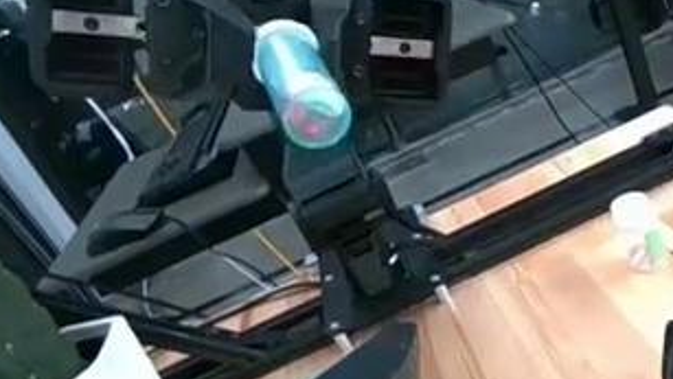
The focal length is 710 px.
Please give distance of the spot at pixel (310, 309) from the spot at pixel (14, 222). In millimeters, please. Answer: 2850 millimeters
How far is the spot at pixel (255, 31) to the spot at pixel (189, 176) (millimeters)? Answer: 850 millimeters
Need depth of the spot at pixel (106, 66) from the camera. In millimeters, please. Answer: 338 millimeters
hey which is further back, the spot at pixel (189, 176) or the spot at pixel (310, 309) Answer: the spot at pixel (189, 176)
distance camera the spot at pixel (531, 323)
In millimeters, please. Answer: 571 millimeters
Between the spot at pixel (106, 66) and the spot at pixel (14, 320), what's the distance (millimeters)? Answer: 296 millimeters
